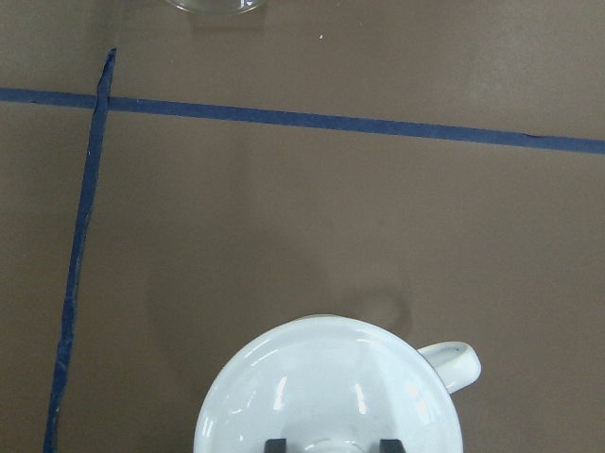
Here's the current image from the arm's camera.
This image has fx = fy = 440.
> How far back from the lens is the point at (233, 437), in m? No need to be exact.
It's about 0.18 m away.
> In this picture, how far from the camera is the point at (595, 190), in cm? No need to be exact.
The camera is 30 cm from the point at (595, 190).
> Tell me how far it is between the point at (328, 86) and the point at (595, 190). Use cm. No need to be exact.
That's roughly 19 cm.
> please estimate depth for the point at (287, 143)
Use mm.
Roughly 301 mm from the viewpoint.
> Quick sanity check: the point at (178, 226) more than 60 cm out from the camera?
no
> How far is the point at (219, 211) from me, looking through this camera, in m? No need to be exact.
Maybe 0.30 m.
